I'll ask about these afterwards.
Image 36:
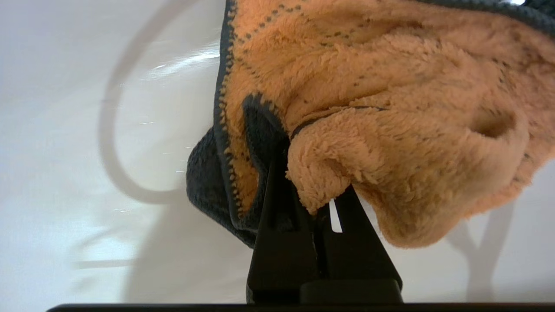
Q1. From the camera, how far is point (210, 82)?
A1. 14 cm.

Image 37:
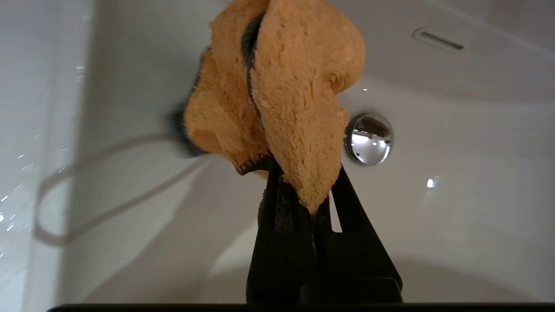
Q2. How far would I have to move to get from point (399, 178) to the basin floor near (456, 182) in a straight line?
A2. 10 cm.

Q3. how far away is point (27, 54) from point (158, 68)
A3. 9 cm.

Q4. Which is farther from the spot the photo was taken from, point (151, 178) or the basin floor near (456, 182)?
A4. The basin floor near (456, 182).

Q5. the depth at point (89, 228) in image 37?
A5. 23 cm.

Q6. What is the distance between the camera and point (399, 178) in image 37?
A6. 38 cm.

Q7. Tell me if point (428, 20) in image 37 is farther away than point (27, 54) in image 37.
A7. Yes.

